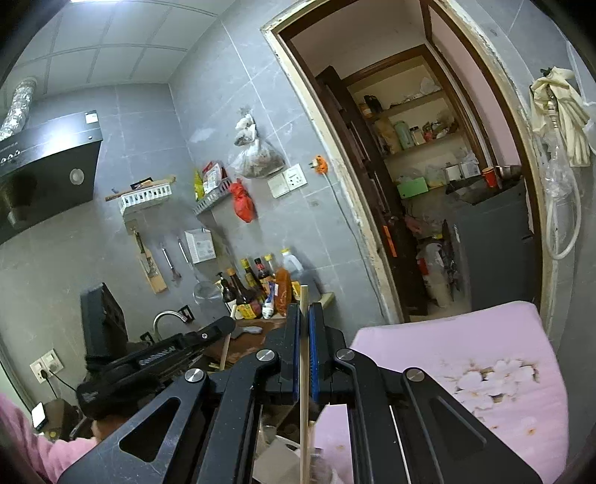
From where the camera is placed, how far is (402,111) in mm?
1586

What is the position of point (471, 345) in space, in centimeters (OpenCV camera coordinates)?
(37.1, 20.4, 36.0)

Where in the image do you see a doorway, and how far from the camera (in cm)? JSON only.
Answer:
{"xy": [427, 187], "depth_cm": 162.0}

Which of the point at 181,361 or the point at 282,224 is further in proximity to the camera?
the point at 282,224

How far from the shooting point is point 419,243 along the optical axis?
1.723 meters

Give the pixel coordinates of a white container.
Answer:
(275, 458)

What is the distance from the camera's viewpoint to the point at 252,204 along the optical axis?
1010mm

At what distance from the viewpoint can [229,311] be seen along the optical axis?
1.047 meters

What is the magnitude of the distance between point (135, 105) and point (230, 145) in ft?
2.370

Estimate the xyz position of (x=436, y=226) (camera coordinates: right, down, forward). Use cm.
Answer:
(114.0, -21.1, 166.5)

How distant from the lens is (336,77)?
128.7 centimetres

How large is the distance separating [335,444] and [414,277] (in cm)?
141.6

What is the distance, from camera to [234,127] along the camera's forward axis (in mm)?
920

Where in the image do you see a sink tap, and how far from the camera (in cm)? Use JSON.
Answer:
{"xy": [166, 312], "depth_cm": 71.7}

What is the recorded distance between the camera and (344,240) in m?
0.864

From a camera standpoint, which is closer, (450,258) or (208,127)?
(208,127)

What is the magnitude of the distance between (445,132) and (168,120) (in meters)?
2.047

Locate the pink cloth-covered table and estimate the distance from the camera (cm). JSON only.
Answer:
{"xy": [465, 336], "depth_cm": 39.2}

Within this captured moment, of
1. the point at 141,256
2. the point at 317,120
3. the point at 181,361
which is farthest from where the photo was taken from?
the point at 141,256

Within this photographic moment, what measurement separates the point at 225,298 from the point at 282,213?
486 mm

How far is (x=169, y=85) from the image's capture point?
105.0 centimetres
